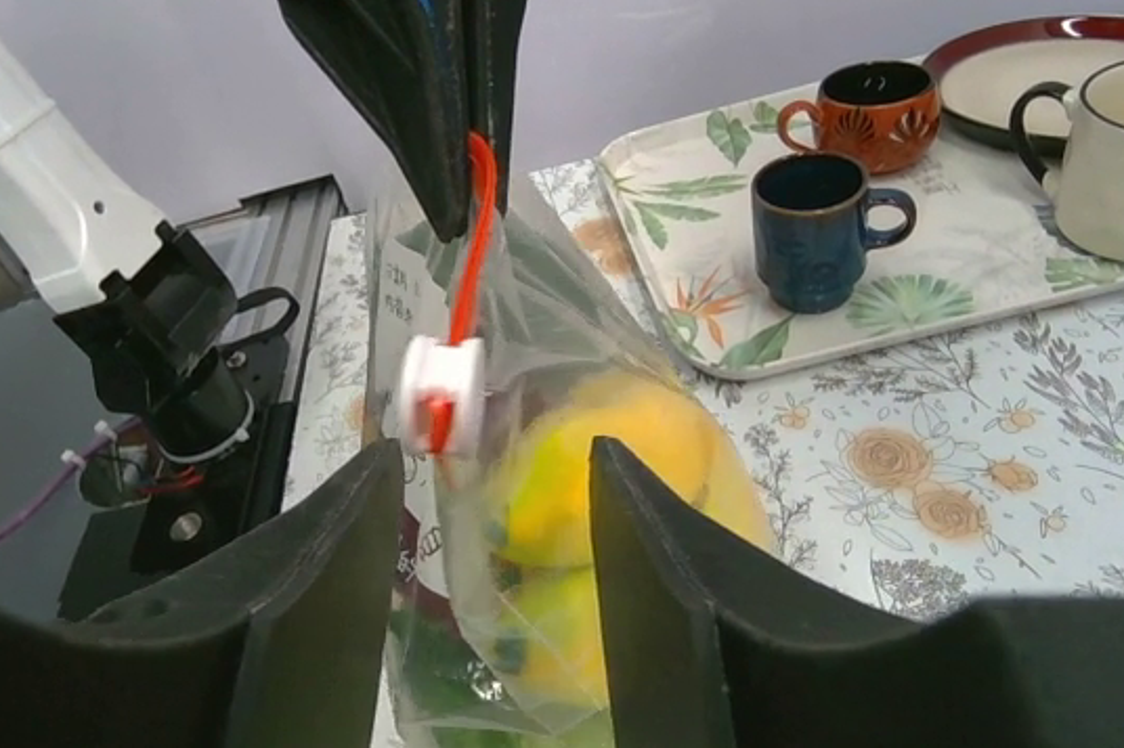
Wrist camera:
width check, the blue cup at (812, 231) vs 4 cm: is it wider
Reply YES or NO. YES
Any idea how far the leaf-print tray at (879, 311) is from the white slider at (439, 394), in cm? About 40.5 cm, straight-line.
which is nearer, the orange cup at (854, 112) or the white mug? That would be the white mug.
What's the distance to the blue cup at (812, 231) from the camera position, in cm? 45.2 cm or so.
